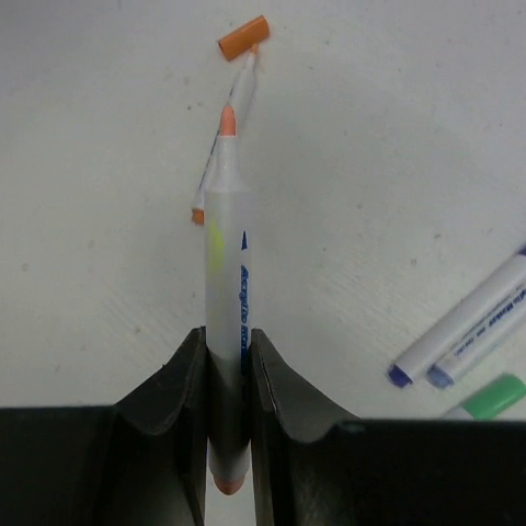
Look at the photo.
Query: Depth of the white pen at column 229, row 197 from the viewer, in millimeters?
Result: Maybe 118 millimeters.
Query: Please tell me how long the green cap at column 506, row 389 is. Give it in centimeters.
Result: I'd put the green cap at column 506, row 389 at 3.0 centimeters.
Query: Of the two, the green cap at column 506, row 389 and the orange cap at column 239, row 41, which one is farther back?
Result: The orange cap.
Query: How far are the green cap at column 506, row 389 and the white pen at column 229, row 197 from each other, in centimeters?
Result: They're about 18.6 centimeters apart.
